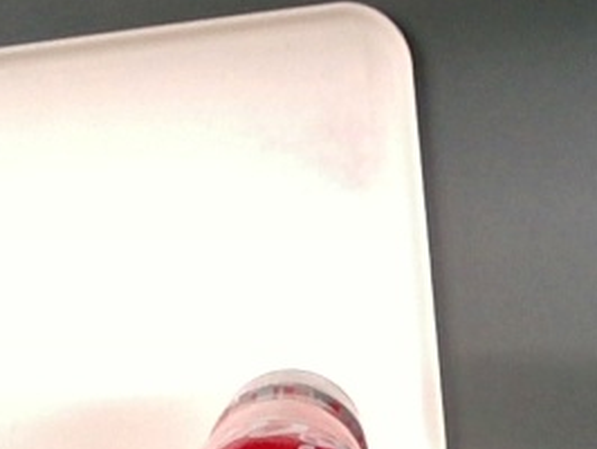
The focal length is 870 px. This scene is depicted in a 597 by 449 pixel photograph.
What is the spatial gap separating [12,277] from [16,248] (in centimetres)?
1.6

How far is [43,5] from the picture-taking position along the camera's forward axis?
46.4cm

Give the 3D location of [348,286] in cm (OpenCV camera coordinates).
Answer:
(2.7, 3.3, 45.9)

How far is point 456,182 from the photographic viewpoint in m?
0.455

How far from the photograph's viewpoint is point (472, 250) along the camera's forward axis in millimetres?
456

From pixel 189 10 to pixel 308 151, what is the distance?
0.094 m

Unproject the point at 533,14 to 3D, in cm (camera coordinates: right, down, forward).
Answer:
(11.7, -10.3, 44.8)

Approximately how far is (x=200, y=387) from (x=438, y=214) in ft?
0.518

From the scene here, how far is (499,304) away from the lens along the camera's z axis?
0.456 meters

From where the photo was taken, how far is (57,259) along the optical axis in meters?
0.470

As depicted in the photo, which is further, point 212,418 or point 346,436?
point 212,418

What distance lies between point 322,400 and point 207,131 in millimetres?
238

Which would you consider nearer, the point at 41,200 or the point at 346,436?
the point at 346,436

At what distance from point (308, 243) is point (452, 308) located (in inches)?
3.29

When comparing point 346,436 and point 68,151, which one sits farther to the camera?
point 68,151

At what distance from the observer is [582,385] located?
0.455 m

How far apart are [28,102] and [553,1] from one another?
0.274 metres

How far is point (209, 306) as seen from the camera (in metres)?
0.465

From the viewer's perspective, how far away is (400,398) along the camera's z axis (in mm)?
458

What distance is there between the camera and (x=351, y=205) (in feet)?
1.498

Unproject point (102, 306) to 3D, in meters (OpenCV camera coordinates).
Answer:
(-0.107, 0.045, 0.469)
